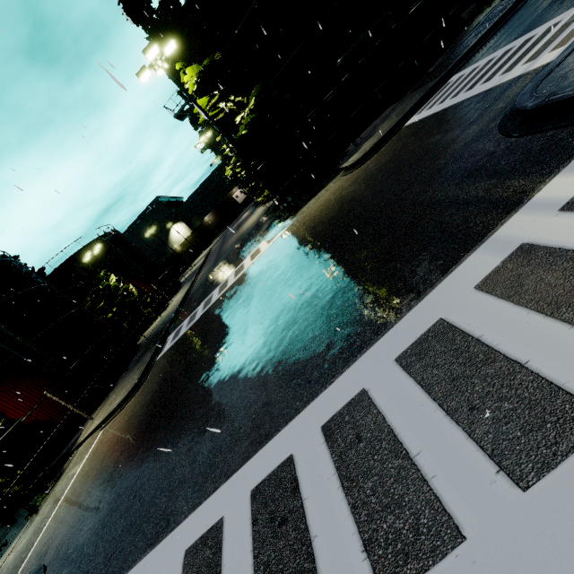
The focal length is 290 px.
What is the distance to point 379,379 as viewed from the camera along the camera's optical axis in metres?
3.86

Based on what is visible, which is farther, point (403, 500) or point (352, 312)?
point (352, 312)

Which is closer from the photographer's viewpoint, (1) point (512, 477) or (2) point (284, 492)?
(1) point (512, 477)

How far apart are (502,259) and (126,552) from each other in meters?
8.06

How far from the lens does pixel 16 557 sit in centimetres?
974

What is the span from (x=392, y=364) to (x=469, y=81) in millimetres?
11572

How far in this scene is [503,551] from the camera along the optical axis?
2.02m

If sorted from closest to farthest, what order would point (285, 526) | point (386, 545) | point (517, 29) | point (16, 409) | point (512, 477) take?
point (512, 477), point (386, 545), point (285, 526), point (517, 29), point (16, 409)

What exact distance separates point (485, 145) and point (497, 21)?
11.4 m

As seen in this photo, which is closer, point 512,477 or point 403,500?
point 512,477

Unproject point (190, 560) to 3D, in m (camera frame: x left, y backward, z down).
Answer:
(1.37, -4.07, 3.89)

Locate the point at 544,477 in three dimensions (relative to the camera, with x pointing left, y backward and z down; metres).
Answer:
(-1.90, -2.12, 1.41)

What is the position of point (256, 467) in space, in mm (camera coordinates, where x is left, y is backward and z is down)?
(461, -4406, 2775)

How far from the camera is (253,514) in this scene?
3.84 metres

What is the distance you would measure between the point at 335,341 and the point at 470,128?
664cm

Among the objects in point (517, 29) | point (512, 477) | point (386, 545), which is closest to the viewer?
point (512, 477)

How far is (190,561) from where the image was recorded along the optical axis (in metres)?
4.06

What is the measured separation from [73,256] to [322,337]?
4029 centimetres

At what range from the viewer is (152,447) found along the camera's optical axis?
801 cm

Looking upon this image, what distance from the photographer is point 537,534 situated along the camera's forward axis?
1.96 meters

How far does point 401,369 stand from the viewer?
3713 mm

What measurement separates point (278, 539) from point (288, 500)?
1.28 feet

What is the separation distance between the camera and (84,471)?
1141 centimetres
